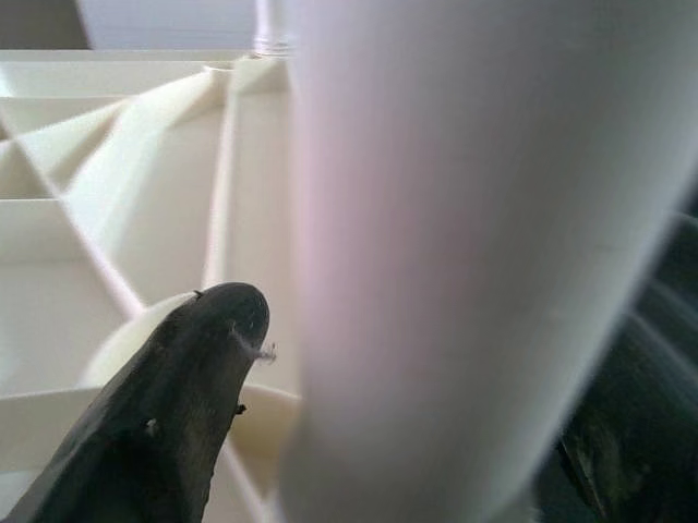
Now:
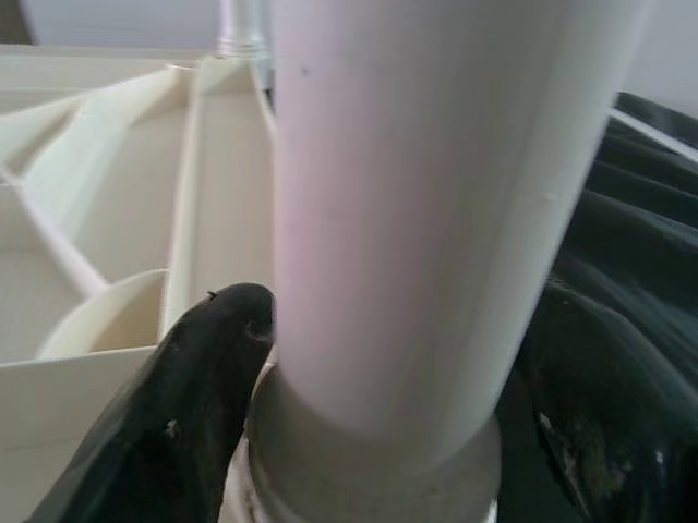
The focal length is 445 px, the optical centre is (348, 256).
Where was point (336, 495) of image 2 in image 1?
out of view
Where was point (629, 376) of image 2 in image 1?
on the gripper
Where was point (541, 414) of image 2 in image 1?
on the gripper
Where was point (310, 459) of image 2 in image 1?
out of view
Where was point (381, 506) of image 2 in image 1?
out of view
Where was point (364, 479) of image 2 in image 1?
out of view
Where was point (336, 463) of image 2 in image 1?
out of view
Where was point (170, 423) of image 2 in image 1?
on the gripper
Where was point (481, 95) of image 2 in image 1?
out of view
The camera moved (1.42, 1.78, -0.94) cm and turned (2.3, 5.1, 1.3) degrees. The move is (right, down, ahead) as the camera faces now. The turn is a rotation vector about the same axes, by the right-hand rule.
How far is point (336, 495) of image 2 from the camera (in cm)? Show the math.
In image 1: out of view, so can't triangulate
Depth by eye ≈ 6.4 cm
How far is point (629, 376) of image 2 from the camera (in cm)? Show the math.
In image 1: it moves with the camera, so can't triangulate
Depth by eye ≈ 6.1 cm
